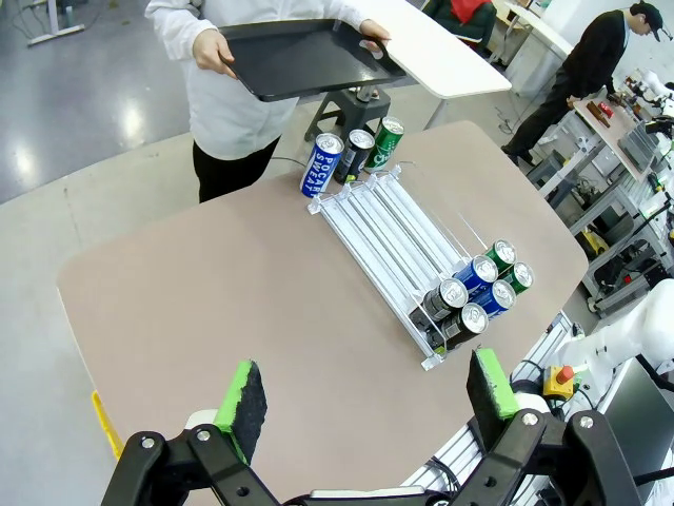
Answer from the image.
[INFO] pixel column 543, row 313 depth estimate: 0.815 m
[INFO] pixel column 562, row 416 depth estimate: 0.816 m
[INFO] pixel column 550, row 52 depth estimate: 2.940 m
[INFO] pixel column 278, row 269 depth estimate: 0.655 m
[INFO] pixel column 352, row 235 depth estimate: 0.733 m
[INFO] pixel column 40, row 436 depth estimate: 1.030 m
